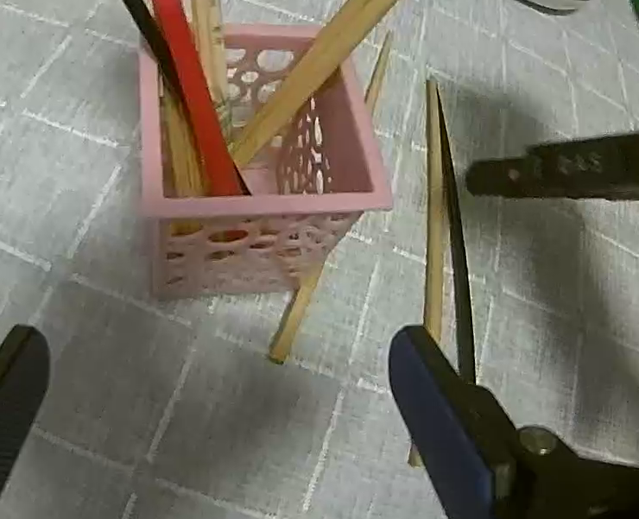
- Depth of the worktop at (85, 517) from the viewer?
(a) 383mm
(b) 41mm
(c) 182mm
(d) 87mm
- (c)
- I need to know: is the pink basket at (267, 206) over 90mm from the camera?
(a) No
(b) Yes
- (b)
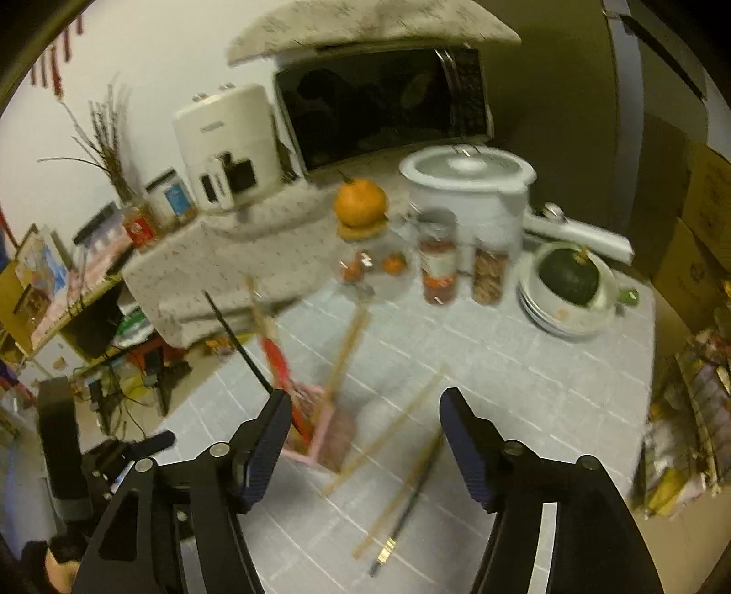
- Depth of the spot at pixel (568, 129) from the viewer?
(a) 251mm
(b) 702mm
(c) 420mm
(d) 150mm
- (c)
- I need to know: is the white cooker at (466, 183) over 800mm from the camera?
(a) No
(b) Yes
- (a)
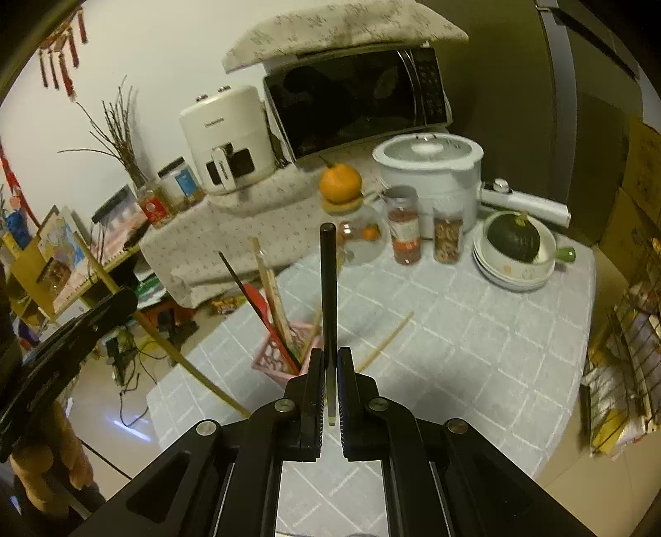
- Depth of the worktop at (455, 331) from the viewer?
(a) 206mm
(b) 619mm
(c) 357mm
- (c)
- I need to know: is the orange at (340, 183) over 200mm from the camera?
(a) No
(b) Yes
- (b)
